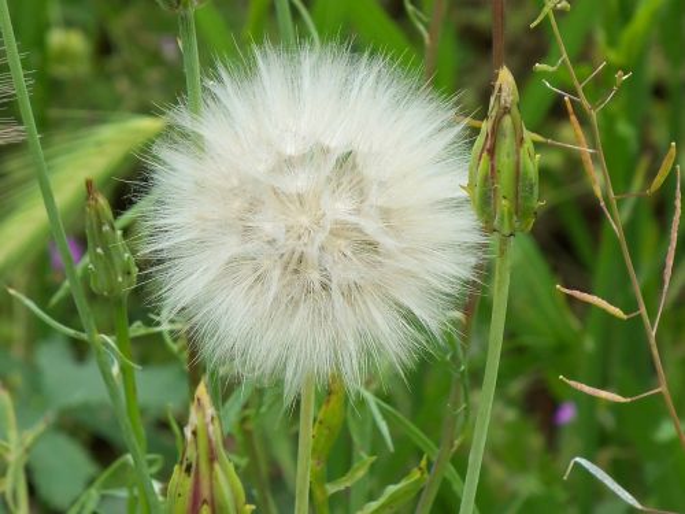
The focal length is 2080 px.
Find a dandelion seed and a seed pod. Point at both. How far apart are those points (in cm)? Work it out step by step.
Dandelion seed: pixel (311, 217), depth ≈ 31.8 cm
Seed pod: pixel (504, 165), depth ≈ 29.5 cm
Offset in the image plane ≈ 2.9 cm
Depth offset = 31.8 - 29.5 = 2.3 cm
Straight-line distance = √(offset in the image plane² + depth offset²) = √(2.9² + 2.3²) = 3.7 cm
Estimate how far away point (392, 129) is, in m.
0.325
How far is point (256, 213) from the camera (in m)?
0.319
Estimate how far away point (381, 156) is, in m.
0.323
